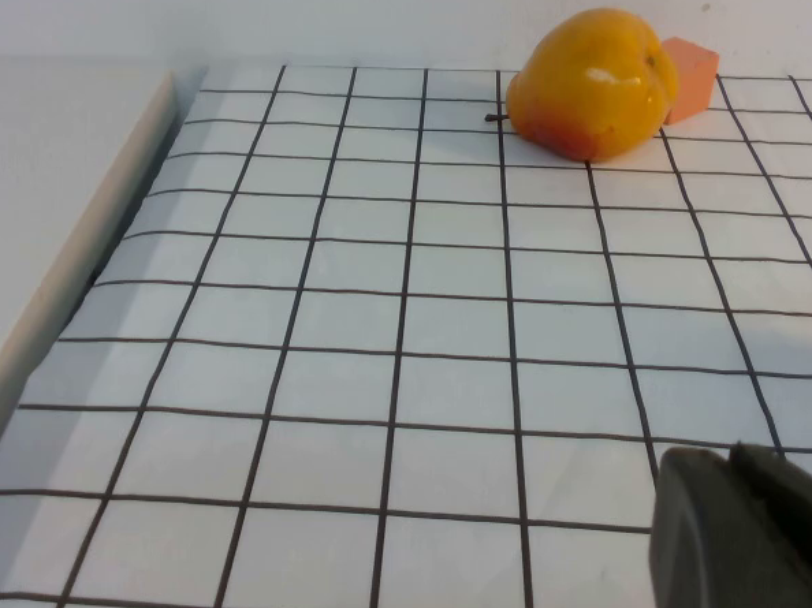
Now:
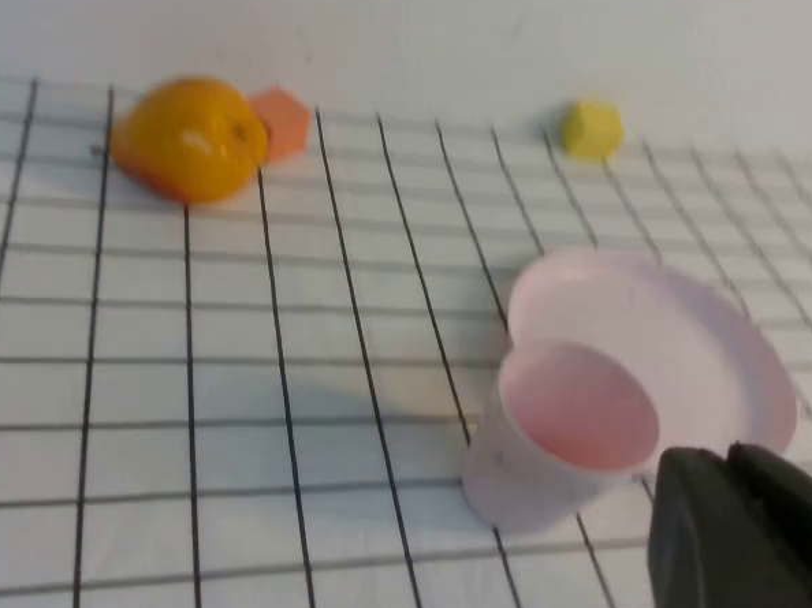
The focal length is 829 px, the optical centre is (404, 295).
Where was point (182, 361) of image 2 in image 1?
[609, 304]
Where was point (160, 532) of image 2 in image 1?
[614, 474]
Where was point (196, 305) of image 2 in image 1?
[615, 252]
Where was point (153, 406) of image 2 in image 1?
[584, 345]
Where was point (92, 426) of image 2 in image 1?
[520, 360]
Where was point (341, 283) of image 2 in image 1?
[785, 235]
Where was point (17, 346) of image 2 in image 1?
[434, 283]
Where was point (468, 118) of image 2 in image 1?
out of view
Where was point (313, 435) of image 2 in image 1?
[784, 389]
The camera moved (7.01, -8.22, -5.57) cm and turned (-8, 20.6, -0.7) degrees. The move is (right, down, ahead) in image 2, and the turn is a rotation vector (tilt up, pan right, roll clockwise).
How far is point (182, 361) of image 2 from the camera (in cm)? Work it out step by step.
Same point in image 1: (609, 304)
Lens distortion: small
Without the rotation = (609, 304) rotated by (8, -20.6, 0.7) degrees = (307, 188)
Parallax in y = 188 - 361 = -173 px
Pixels from centre = 188 - 295 = -107 px
Depth = (focal length × move down - pixels from centre × move ahead) / parallax = (829 × (-8.22) - (-107) × (-5.57)) / (-173) = (-6814.38 - 595.99) / (-173) = -7410.37 / (-173) = 42.8 cm
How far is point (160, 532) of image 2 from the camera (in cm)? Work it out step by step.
Same point in image 1: (614, 474)
Lens distortion: small
Without the rotation = (614, 474) rotated by (8, -20.6, 0.7) degrees = (308, 352)
Parallax in y = 352 - 532 = -180 px
Pixels from centre = 352 - 295 = 57 px
Depth = (focal length × move down - pixels from centre × move ahead) / parallax = (829 × (-8.22) - 57 × (-5.57)) / (-180) = (-6814.38 - (-317.49)) / (-180) = -6496.89 / (-180) = 36.1 cm
